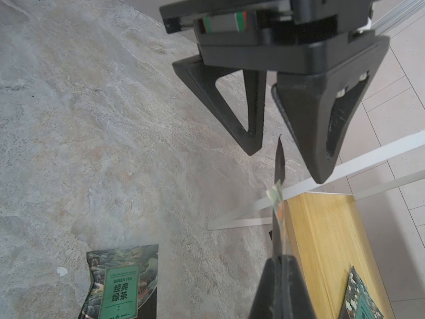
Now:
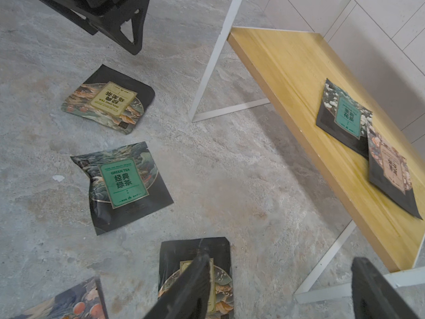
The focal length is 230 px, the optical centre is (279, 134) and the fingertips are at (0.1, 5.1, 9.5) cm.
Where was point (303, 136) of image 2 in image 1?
out of view
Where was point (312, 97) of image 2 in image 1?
[337, 290]
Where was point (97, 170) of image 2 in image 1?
[102, 275]
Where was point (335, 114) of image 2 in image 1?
out of view
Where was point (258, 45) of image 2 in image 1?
[305, 216]
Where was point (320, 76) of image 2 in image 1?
[346, 259]
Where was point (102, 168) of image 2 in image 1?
[108, 273]
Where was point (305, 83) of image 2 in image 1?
[334, 269]
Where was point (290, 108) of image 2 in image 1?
[317, 308]
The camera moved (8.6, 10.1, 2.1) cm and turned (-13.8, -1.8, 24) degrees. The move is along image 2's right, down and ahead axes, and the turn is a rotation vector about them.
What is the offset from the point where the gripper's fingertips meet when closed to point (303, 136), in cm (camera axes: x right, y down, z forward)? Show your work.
In image 1: out of view, so can't triangulate
Depth by eye ≈ 22.7 cm
Right of the camera = (x - centre x) · depth / focal length = (303 - 279) · 22.7 / 230 = 2.4 cm
Down from the camera = (y - centre y) · depth / focal length = (136 - 134) · 22.7 / 230 = 0.2 cm
From the fingertips = (right, down, depth) - fingertips = (2.4, 0.2, 22.7) - (0.1, 5.1, 9.5) = (2.3, -4.9, 13.2) cm
Between the fingers? no
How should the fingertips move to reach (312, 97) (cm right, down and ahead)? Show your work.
In image 1: (337, 290)
Lens distortion: small, but non-square pixels can throw off triangulation
Depth by eye ≈ 27.4 cm
Right of the camera ≈ 3.9 cm
Down from the camera ≈ -4.2 cm
From the fingertips = (right, down, depth) - fingertips = (3.9, -4.2, 27.4) - (0.1, 5.1, 9.5) = (3.8, -9.3, 17.9) cm
Between the fingers? no
